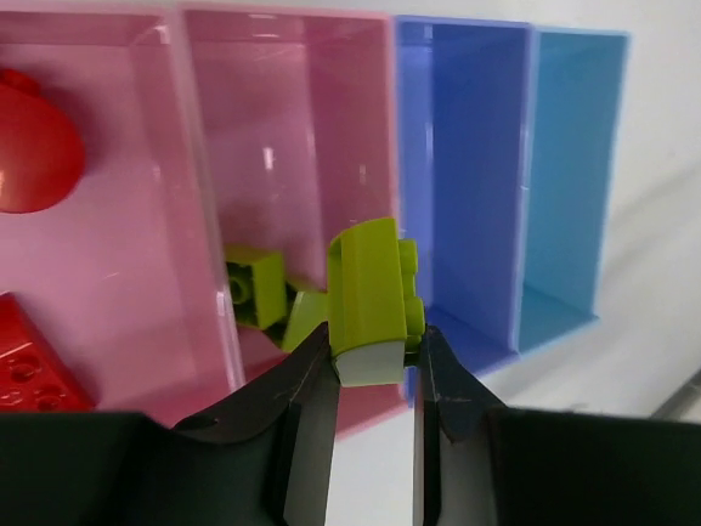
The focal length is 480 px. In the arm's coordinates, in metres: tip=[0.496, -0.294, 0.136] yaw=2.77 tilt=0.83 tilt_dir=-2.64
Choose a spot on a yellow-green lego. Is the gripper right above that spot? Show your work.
Yellow-green lego: at (258, 283)
Spot straight below the gripper: (274, 277)
Offset right in the picture ≈ -0.008 m
Offset up in the picture ≈ -0.001 m
Picture right, in the arm's axes = (cos(yaw), sin(yaw)) = (cos(2.77), sin(2.77)) = (-0.932, 0.363)
Picture up, in the arm's axes = (-sin(yaw), cos(yaw)) = (-0.363, -0.932)
Move = offset right × picture right + offset up × picture up = -0.008 × (-0.932, 0.363) + (-0.001) × (-0.363, -0.932) = (0.008, -0.002) m
Target = tip + move = (0.496, -0.294) + (0.008, -0.002) = (0.504, -0.296) m
Length of the move = √(0.008² + (-0.002)²) = 0.008 m
Lined up (within 0.02 m)? 0.008 < 0.02, so yes
